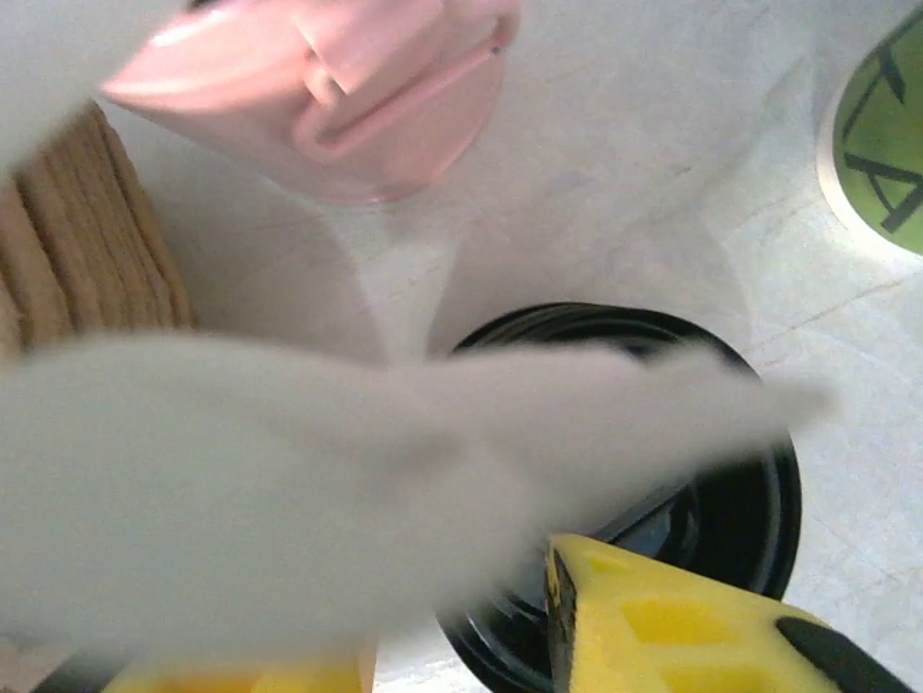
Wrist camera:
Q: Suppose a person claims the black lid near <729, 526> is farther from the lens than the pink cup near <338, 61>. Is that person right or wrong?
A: right
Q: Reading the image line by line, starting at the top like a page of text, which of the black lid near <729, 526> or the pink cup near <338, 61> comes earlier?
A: the pink cup
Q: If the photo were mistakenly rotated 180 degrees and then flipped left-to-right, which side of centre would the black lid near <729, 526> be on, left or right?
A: right
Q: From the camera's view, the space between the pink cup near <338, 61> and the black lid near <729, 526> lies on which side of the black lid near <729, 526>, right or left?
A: left
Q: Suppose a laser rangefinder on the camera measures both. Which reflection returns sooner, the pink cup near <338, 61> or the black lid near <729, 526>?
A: the pink cup
